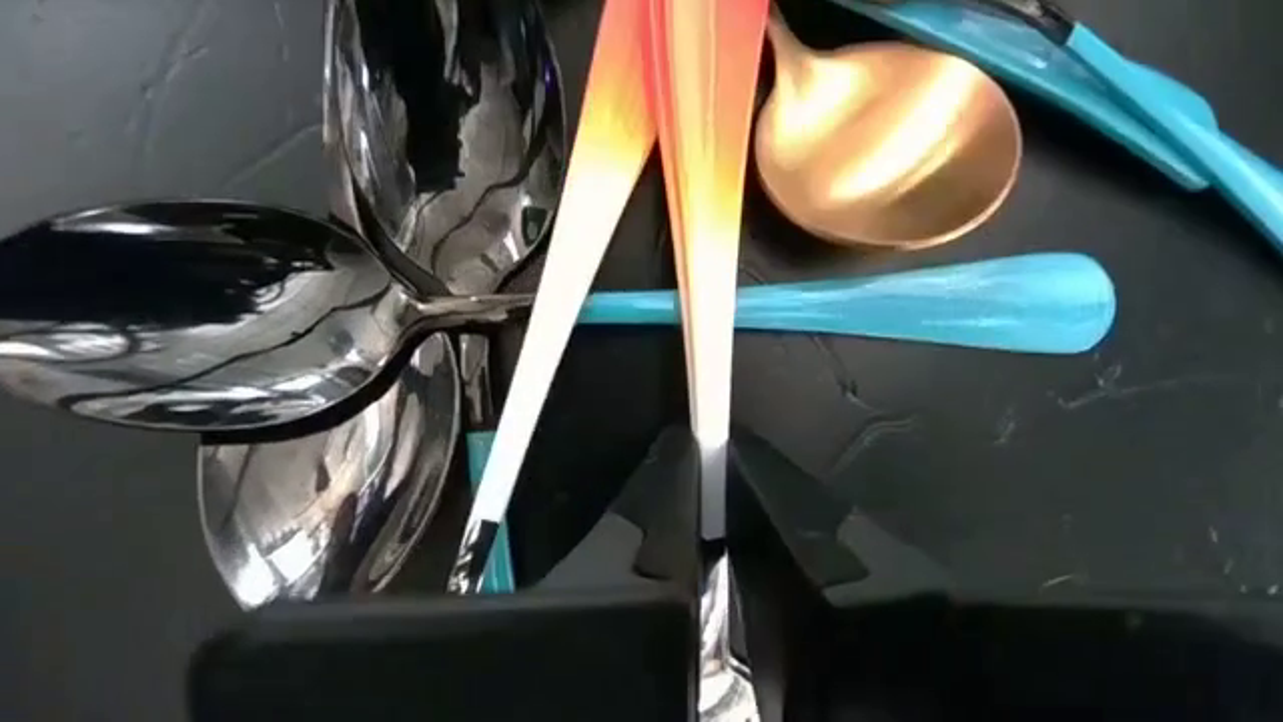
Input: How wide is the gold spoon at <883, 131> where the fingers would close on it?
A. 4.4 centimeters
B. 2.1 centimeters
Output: A. 4.4 centimeters
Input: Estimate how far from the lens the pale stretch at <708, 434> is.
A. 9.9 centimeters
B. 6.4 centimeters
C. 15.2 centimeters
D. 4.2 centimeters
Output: A. 9.9 centimeters
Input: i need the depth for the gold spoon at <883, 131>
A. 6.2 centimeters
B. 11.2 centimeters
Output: B. 11.2 centimeters
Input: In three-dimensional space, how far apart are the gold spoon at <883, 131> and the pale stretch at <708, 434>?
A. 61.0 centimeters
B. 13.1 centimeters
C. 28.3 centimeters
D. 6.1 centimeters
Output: D. 6.1 centimeters
